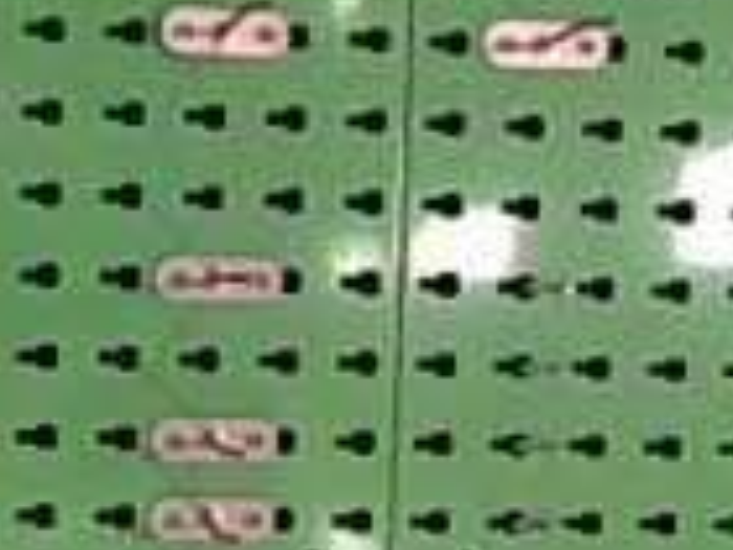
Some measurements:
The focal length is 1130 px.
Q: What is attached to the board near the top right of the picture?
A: It is a pale pink plate with rounded ends and a dark, thin piece across it.
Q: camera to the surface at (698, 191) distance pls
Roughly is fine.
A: 30 inches
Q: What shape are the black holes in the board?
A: Like keyholes
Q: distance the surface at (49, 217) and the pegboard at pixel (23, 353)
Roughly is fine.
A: 3 inches
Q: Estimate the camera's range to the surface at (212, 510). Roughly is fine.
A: 27 inches
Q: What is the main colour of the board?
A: Green
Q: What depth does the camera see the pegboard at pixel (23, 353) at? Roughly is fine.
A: 27 inches
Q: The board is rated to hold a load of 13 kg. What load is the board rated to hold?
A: 13 kg
